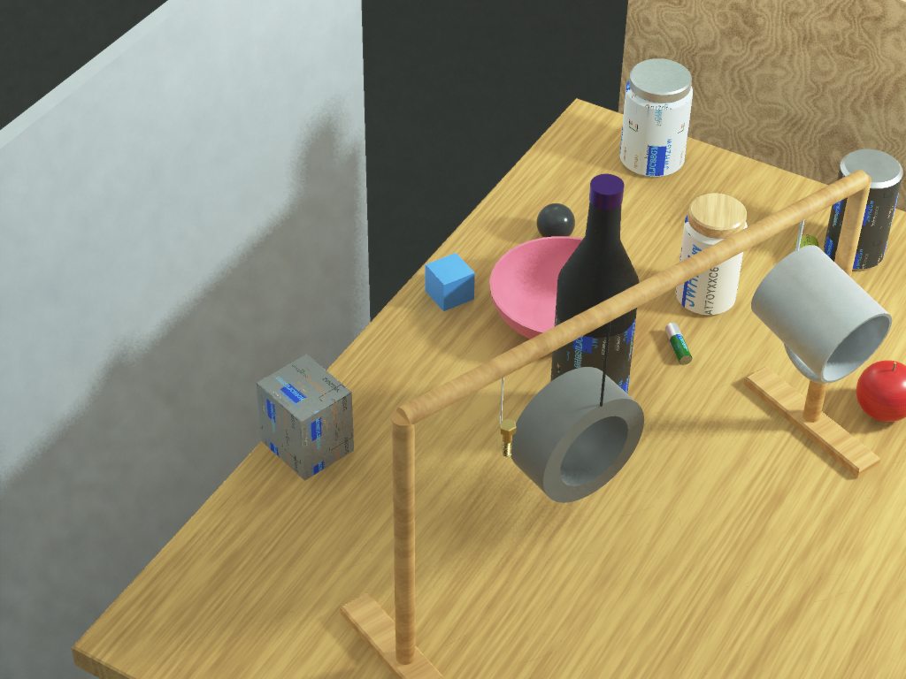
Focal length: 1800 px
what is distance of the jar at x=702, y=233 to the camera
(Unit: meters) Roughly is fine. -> 1.8 meters.
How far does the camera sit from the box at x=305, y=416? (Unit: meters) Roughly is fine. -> 1.7 meters.
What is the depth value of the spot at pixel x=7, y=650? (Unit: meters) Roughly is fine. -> 2.1 meters.
